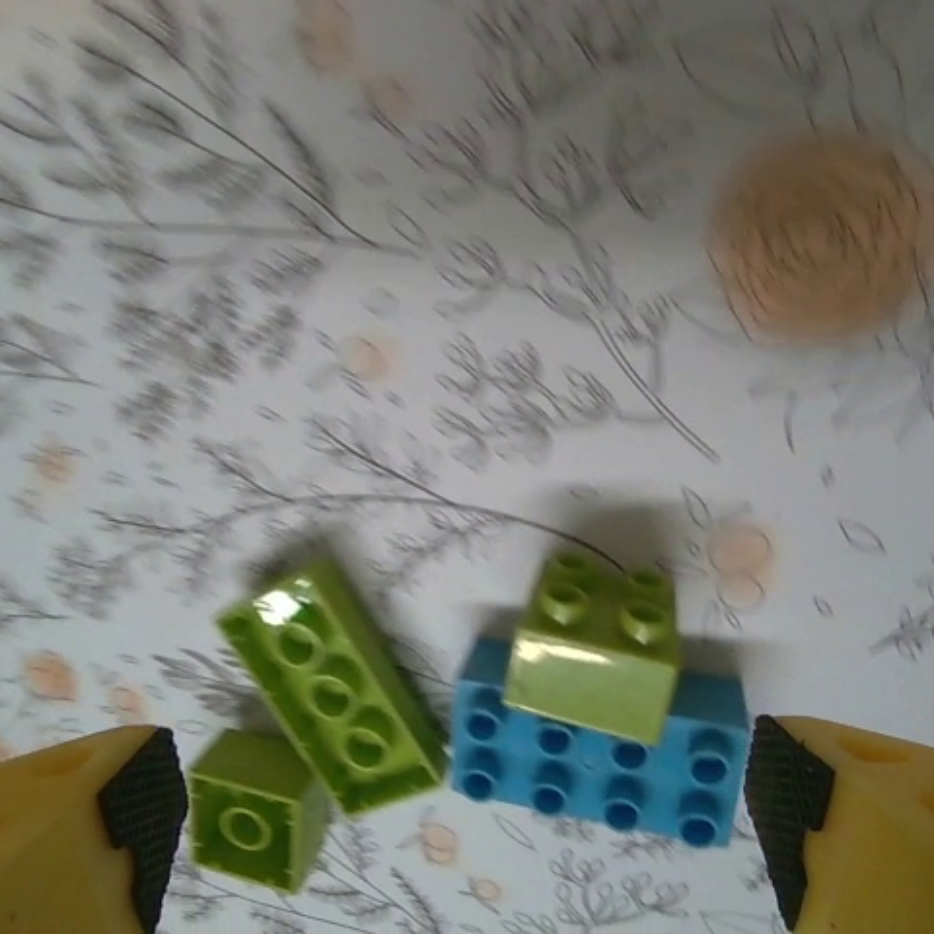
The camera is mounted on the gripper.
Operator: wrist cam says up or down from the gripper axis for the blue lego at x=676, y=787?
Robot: down
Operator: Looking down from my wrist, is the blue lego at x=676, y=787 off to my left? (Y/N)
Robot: N
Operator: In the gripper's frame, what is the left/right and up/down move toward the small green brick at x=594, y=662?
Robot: 26 mm to the right, then 24 mm down
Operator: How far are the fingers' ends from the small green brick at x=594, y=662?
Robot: 59 mm
